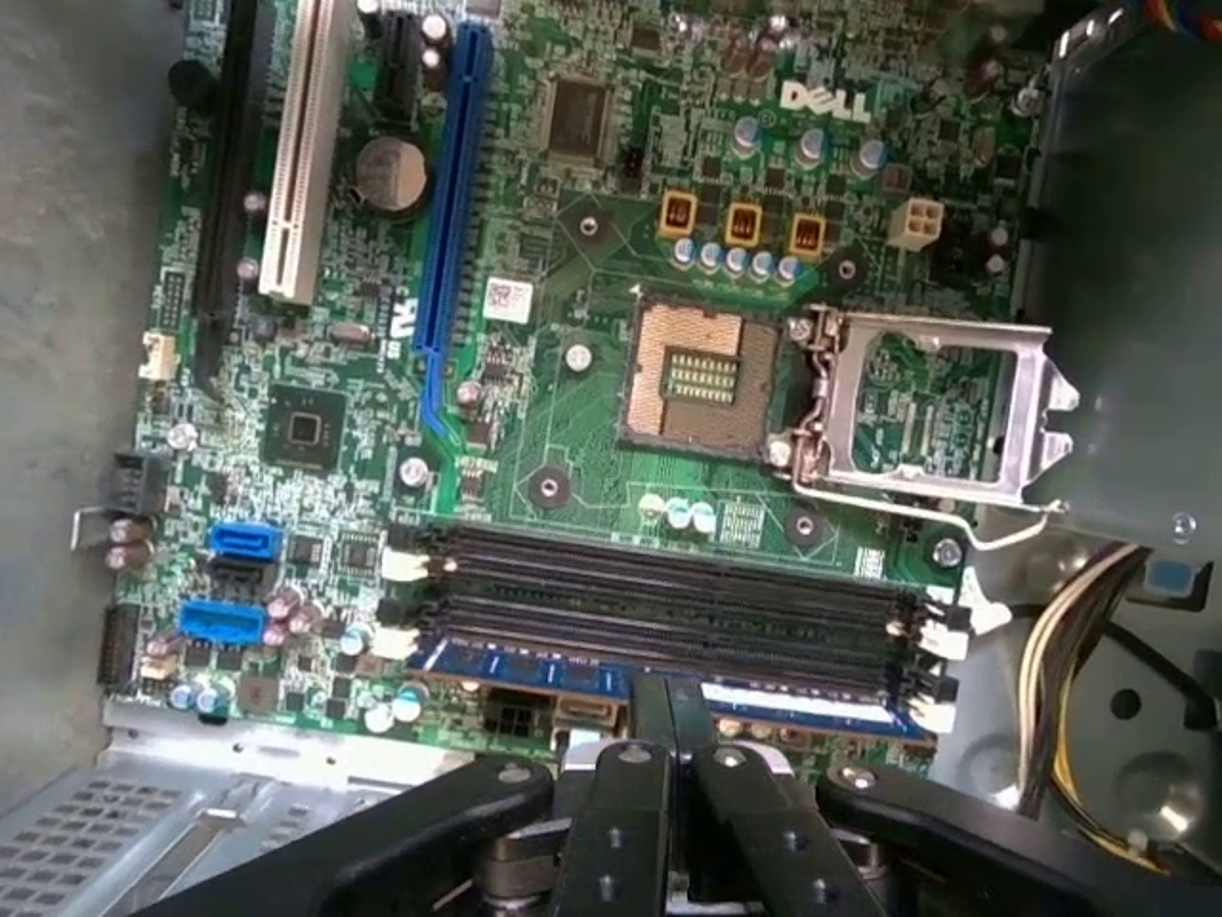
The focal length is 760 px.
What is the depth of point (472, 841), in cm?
9.8
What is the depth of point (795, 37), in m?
0.21
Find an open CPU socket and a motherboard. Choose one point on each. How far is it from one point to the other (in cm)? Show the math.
Open CPU socket: at (697, 373), depth: about 21.6 cm
Motherboard: at (554, 411), depth: about 21.6 cm
Gap across the image: about 4.2 cm
Depth gap = 21.6 - 21.6 = 0.0 cm
Total distance = sqrt(gap across the image^2 + depth gap^2) = sqrt(4.2^2 + 0.0^2) = 4.2 cm
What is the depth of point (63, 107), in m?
0.17
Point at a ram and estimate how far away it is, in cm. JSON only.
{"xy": [516, 673], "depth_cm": 19.7}
